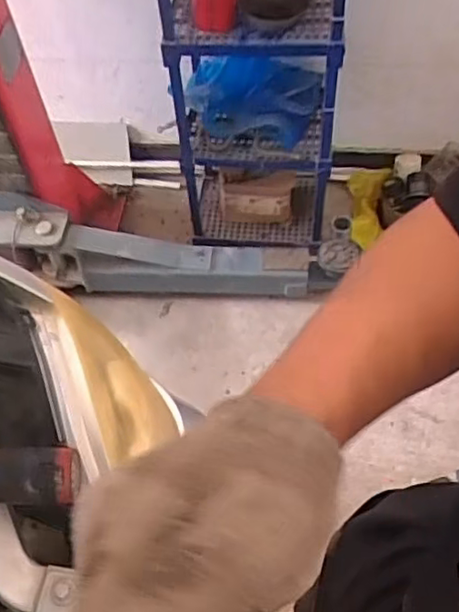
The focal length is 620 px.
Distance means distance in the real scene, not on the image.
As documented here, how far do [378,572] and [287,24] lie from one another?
1388 mm

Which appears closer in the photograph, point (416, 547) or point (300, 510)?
point (300, 510)

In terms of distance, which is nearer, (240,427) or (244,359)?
(240,427)

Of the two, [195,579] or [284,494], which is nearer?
[195,579]

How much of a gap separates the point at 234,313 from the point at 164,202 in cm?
51.9

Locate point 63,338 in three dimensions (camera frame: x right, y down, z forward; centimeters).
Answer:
(-18.8, 3.9, 70.2)

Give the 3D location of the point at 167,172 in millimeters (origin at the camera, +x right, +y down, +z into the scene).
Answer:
(-219, -459, 2276)

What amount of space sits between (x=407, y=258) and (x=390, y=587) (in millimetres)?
218

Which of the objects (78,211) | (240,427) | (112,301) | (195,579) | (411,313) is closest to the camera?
(195,579)

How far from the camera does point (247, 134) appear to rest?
1.796m

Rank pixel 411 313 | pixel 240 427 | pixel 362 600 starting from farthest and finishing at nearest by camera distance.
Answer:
pixel 362 600
pixel 411 313
pixel 240 427

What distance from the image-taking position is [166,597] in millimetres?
153

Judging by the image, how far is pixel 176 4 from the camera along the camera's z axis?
1685 millimetres

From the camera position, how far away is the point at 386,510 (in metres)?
0.493

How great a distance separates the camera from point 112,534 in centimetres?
17.7

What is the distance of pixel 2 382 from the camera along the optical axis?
0.681 metres

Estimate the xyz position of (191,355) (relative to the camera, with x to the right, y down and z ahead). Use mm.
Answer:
(-108, 146, 1755)

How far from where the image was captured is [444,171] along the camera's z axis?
200.7 cm

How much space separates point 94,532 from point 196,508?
3.2 centimetres

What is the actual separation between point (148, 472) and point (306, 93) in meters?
1.771

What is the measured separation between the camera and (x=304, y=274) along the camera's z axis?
183.6 cm

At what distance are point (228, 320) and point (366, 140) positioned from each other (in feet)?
2.516

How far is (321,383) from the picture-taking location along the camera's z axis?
10.05 inches
